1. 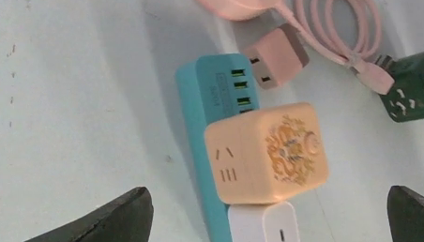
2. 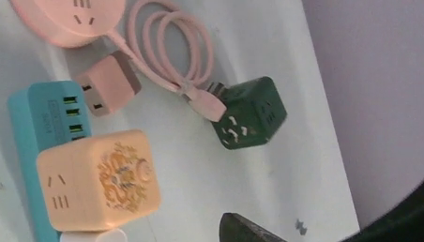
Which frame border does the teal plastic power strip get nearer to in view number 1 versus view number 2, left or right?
right
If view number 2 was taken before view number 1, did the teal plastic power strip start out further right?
no
